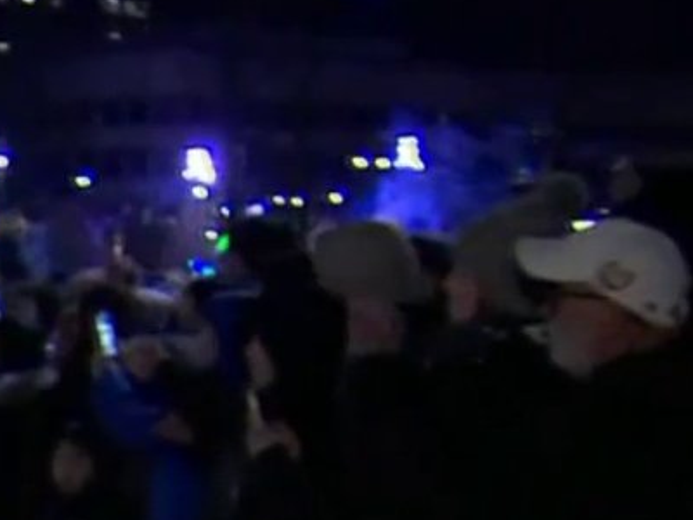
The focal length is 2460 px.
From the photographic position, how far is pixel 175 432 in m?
8.90

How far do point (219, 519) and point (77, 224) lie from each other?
26.5m

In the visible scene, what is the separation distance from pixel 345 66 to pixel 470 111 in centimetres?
1379

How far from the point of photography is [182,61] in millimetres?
77473

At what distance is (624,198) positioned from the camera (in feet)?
17.3

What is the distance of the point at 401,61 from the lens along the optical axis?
66635 millimetres

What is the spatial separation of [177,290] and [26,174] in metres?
63.2

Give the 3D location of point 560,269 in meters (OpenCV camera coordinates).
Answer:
(0.36, 0.02, 4.20)

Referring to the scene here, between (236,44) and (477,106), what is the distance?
1648cm

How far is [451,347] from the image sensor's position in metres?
5.19

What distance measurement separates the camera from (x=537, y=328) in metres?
4.67

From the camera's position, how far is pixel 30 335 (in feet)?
39.9

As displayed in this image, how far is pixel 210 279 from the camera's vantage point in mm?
10385

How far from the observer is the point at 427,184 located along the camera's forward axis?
59.7 feet

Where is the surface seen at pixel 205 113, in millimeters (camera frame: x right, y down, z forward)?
(-4216, -4367, 73500)

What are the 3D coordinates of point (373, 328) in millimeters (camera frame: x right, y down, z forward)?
(59, 152, 5457)
